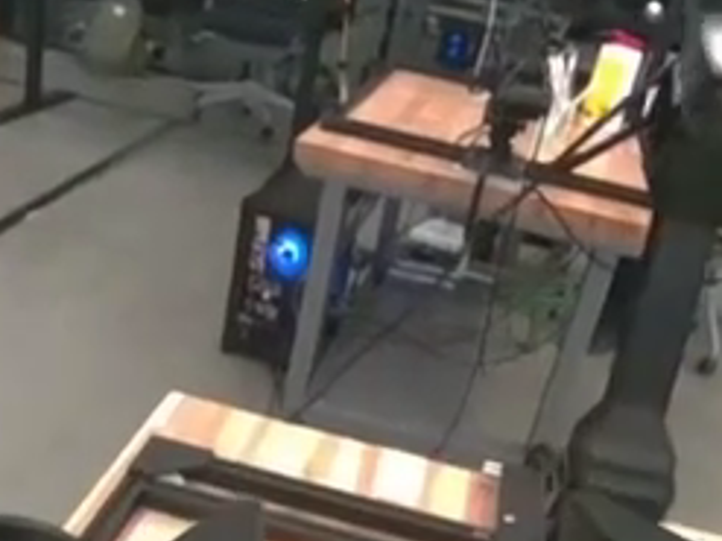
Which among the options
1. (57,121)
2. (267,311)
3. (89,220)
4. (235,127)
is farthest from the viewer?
(235,127)

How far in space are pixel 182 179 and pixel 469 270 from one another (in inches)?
62.89

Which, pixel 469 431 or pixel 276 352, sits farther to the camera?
pixel 276 352

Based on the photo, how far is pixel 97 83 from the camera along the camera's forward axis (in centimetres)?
534.8

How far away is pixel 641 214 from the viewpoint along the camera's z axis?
6.375ft

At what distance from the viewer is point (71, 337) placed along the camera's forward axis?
280.1 cm

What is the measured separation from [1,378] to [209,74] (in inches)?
116.90

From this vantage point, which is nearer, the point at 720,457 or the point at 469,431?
the point at 469,431

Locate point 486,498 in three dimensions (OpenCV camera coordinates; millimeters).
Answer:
(118, 215, 878)

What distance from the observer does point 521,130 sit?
208.1 cm

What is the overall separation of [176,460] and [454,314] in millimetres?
2246

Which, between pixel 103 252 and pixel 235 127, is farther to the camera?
pixel 235 127

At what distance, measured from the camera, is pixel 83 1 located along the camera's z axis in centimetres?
501.4

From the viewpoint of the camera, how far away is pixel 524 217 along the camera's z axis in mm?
1943

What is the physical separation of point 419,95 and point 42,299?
135.5 centimetres

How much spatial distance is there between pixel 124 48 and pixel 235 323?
2.705m

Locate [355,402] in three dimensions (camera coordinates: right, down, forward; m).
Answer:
(-0.016, 0.355, 2.522)

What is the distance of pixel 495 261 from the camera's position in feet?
10.993

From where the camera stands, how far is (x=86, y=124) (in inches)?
186.32

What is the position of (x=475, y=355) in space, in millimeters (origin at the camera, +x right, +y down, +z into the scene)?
(348, 263, 2905)

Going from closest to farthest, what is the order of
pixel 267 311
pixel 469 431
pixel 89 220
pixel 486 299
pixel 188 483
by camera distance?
pixel 188 483 → pixel 469 431 → pixel 267 311 → pixel 486 299 → pixel 89 220

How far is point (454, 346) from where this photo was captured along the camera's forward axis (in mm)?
2943

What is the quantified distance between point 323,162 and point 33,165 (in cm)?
248.9
